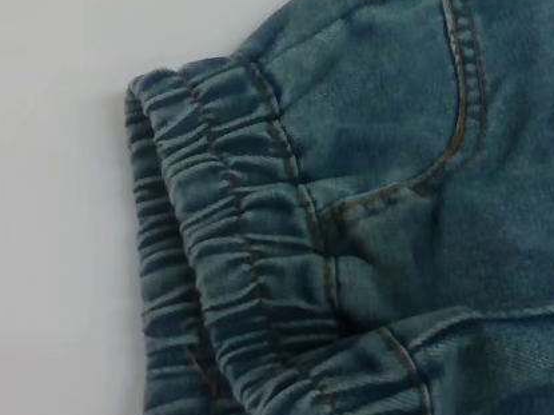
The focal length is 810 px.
- Pixel (48, 30) and pixel (381, 252): which is further from the camera? Reply in plain English.
- The more distant is pixel (48, 30).
- Could you tell me how far apart pixel (90, 58) and pixel (471, 43) really are? Reply in plain English.
- Approximately 0.133 m.
- Tell me how far it is between pixel (405, 323) and pixel (48, 30). Reply in plain English.
- That's roughly 0.160 m.
- Give the depth of pixel (405, 323) relative to the camera. Reply in plain English.
- About 0.237 m.
- Less than 0.49 m from the camera: is that where pixel (471, 43) is? True or false?
- True
- is the camera less than 0.5 m away from pixel (405, 66)
True or false?
- True
